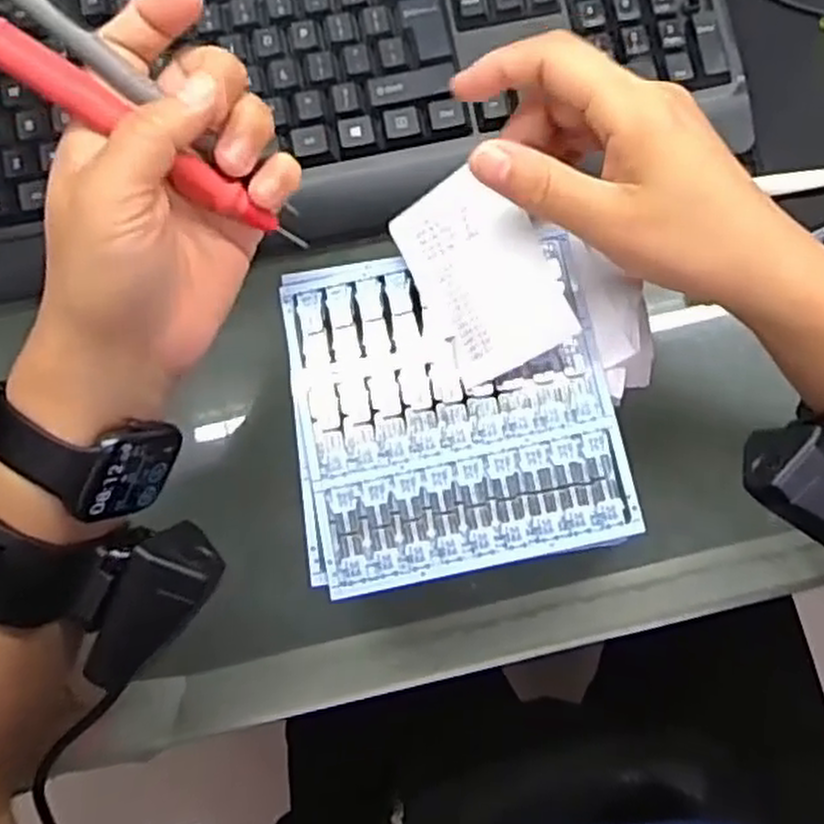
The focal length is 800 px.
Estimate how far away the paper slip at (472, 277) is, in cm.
33.5
